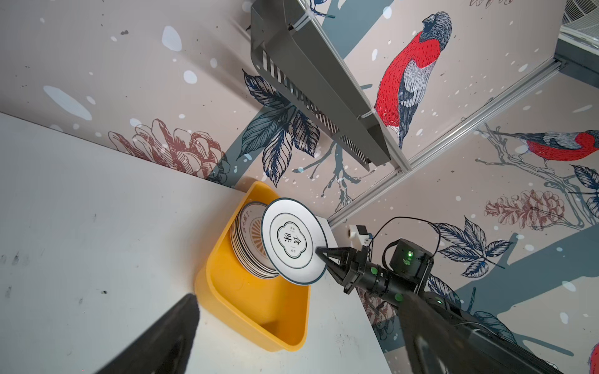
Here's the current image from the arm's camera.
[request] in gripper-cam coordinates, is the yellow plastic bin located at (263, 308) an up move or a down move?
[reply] Should be down.
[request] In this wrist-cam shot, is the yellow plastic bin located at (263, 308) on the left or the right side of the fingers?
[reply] That's left.
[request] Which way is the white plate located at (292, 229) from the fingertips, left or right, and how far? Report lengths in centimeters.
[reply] Should be 0.9 cm to the left.
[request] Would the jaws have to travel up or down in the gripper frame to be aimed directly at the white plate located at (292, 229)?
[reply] Move down.
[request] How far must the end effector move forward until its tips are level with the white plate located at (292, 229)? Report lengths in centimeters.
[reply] Around 32.5 cm forward.
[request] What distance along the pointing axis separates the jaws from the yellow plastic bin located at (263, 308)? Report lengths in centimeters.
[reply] About 23.9 cm.
